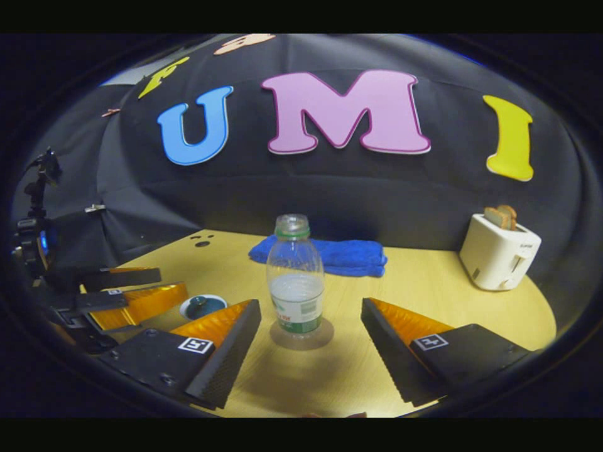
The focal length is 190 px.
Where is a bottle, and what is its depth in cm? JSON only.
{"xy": [294, 269], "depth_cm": 18.3}
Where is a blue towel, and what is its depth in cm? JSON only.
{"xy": [353, 258], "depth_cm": 45.8}
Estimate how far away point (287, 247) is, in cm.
18.4
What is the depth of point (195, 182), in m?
0.56
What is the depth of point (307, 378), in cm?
17.8
